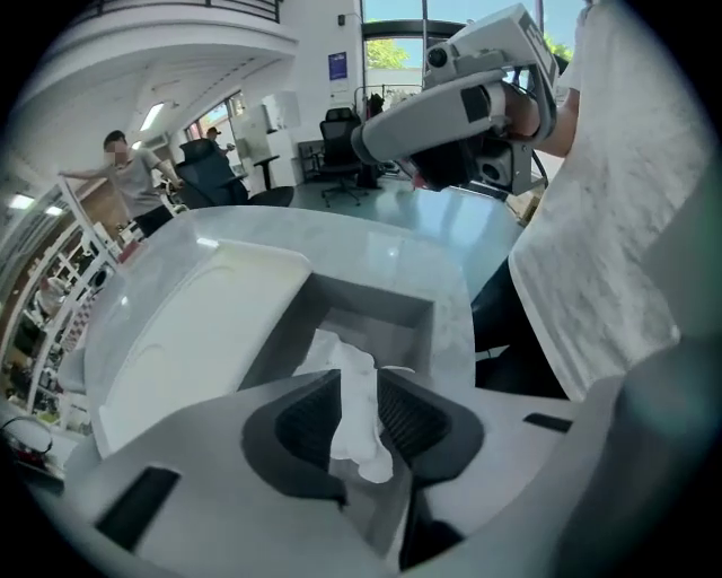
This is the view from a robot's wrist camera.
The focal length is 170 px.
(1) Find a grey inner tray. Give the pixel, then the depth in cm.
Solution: (x=384, y=317), 18.8 centimeters
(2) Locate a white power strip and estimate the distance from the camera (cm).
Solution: I'd need a view that shows the white power strip, and this one doesn't.
